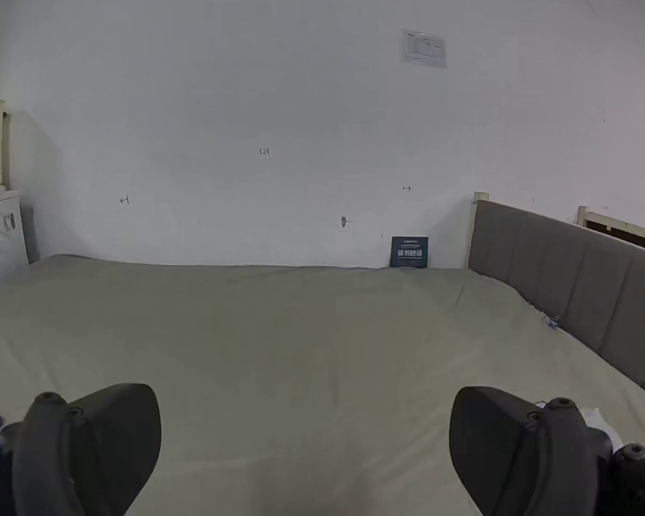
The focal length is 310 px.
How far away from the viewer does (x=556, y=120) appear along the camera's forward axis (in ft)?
4.07

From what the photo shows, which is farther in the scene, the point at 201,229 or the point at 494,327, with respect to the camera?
the point at 201,229

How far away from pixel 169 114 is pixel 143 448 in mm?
1346

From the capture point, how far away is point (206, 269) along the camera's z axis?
1152mm

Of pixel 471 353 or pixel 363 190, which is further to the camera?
pixel 363 190

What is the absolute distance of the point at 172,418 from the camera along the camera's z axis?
0.44m

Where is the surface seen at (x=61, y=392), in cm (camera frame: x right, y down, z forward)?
(-49.6, 26.6, 41.4)

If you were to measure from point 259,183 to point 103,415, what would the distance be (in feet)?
4.01

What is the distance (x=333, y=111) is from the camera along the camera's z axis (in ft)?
3.81

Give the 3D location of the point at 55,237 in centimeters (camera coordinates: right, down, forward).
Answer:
(-134.9, -9.2, 117.3)

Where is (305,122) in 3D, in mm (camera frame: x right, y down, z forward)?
(-66, -546, 1165)

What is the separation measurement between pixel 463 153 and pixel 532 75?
64.4 centimetres

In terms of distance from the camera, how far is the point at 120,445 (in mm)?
64

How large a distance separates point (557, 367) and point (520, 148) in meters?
1.16

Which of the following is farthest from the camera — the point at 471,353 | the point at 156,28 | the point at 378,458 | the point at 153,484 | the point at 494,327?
the point at 156,28

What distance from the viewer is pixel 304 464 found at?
39.3 cm

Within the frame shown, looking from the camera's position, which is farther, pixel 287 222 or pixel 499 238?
pixel 287 222

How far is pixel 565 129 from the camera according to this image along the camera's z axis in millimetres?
1256

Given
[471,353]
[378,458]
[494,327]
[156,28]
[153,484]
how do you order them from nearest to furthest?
[153,484] → [378,458] → [471,353] → [494,327] → [156,28]

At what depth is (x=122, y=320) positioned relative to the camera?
2.324ft

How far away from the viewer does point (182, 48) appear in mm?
1013

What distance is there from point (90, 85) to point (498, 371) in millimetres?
1831

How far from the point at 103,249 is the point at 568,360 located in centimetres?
177.1
